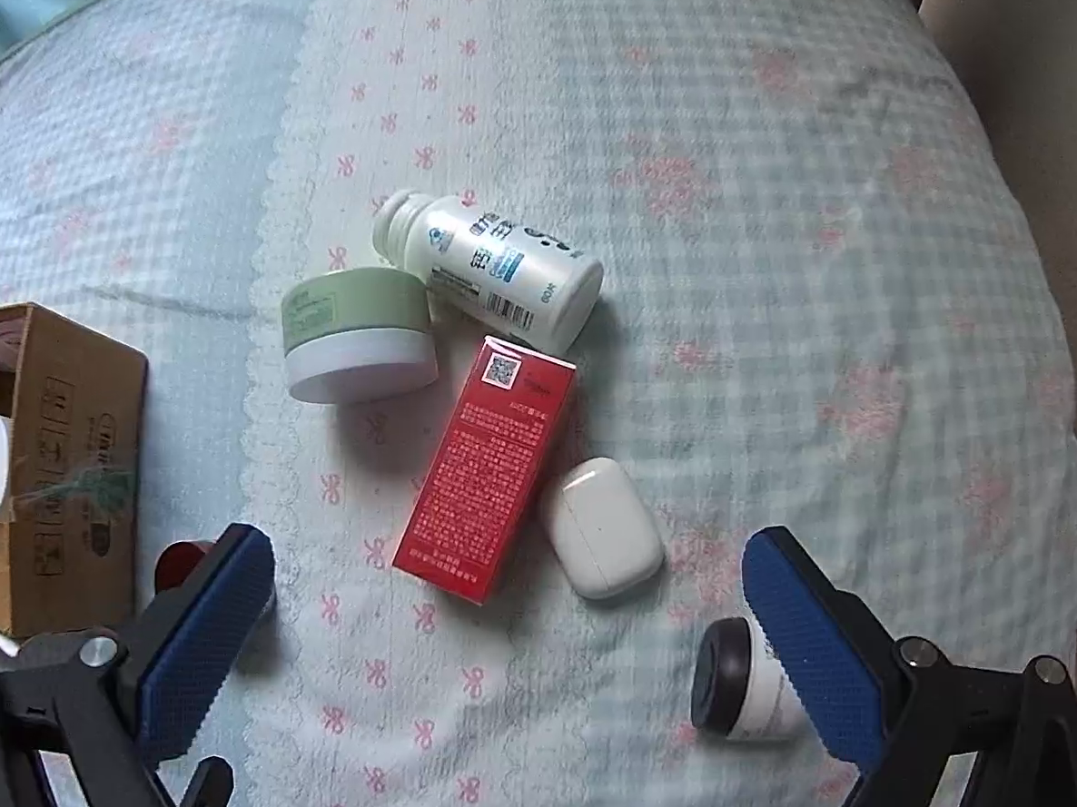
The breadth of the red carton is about 4.1 cm.
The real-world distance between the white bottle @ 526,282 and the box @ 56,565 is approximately 26.9 cm.
